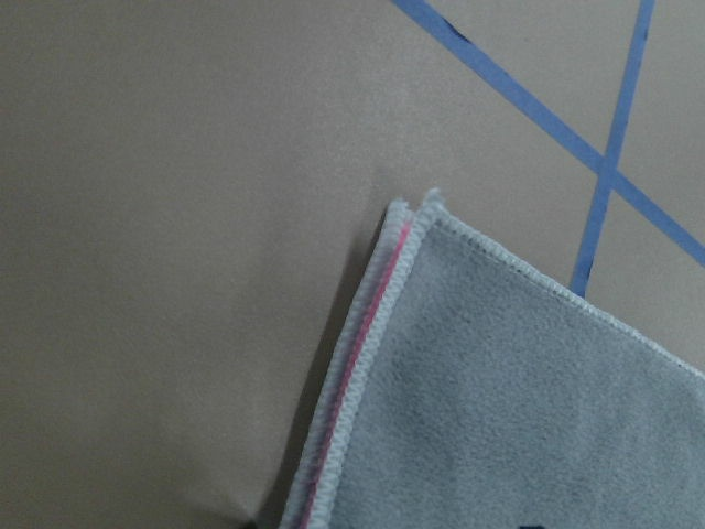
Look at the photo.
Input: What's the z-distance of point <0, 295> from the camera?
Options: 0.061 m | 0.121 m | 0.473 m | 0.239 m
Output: 0.121 m
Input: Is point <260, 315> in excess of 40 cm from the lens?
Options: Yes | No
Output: No
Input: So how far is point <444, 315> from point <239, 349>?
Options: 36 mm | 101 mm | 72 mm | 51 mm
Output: 72 mm
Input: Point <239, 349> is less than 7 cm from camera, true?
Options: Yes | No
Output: No
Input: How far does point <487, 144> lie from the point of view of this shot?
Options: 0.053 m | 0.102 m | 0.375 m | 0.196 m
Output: 0.196 m
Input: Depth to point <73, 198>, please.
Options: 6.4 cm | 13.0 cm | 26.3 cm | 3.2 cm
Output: 13.0 cm
